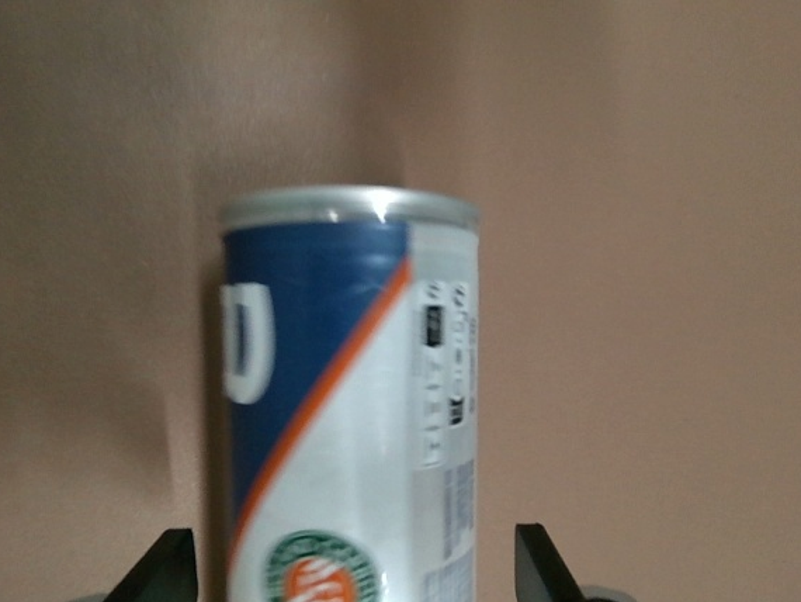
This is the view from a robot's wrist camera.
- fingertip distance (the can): 1.7 inches
